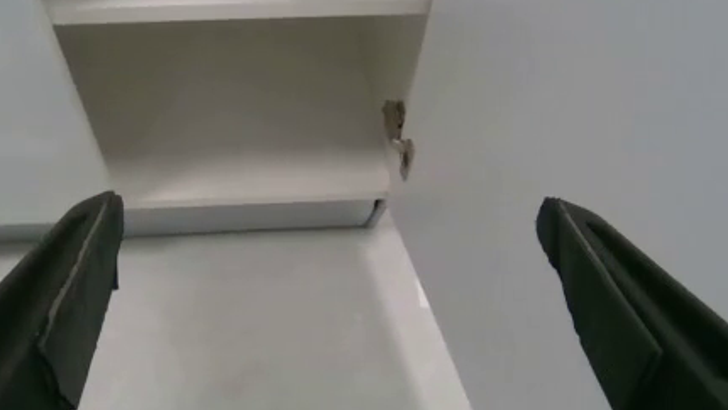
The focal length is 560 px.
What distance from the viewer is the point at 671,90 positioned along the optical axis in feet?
1.031

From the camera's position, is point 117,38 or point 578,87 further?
point 117,38

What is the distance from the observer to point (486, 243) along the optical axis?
0.533 metres

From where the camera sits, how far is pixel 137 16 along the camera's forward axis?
0.522m

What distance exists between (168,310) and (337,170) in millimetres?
309

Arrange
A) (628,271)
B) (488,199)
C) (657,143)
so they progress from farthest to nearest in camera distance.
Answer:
(488,199) > (657,143) > (628,271)

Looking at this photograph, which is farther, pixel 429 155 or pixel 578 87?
pixel 429 155

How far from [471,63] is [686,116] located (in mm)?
236

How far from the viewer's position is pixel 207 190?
0.742m

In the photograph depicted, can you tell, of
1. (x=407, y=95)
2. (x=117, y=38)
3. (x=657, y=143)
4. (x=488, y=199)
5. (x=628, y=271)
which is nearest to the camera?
(x=628, y=271)

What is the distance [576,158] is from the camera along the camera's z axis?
15.56 inches

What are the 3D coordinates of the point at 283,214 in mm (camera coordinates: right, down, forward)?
(-122, 14, 816)

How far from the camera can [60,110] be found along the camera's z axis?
57.2 cm

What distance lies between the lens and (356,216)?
0.840m

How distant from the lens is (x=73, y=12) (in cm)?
51.6

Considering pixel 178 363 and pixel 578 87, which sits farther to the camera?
pixel 178 363

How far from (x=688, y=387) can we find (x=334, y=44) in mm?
892

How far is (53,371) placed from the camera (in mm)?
81

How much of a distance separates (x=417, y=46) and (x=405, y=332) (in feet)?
1.218

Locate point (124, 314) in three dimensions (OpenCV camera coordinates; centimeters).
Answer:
(-33.5, 15.3, 72.7)

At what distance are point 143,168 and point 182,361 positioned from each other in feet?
0.898

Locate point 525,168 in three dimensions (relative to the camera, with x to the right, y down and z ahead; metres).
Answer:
(0.125, -0.028, 0.455)

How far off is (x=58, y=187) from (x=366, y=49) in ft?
1.618
